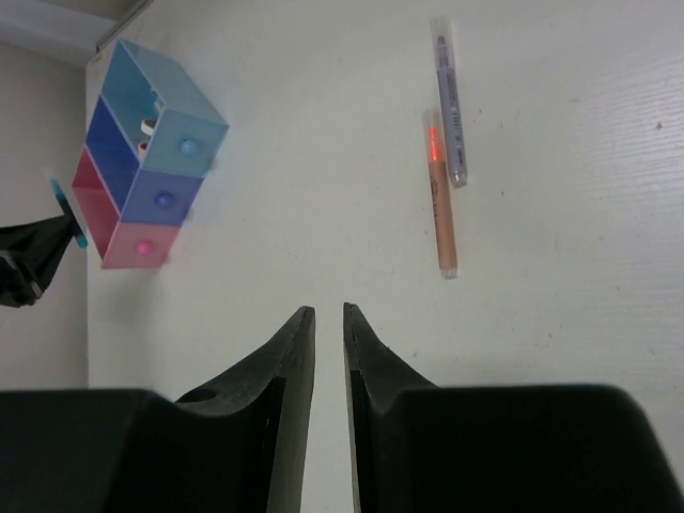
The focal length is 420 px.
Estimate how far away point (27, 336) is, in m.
0.710
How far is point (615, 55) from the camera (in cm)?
23.1
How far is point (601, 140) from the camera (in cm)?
23.4
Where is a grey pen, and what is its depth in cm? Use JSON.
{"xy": [445, 64], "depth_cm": 29.2}
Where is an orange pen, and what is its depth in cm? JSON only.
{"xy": [447, 259], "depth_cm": 28.8}
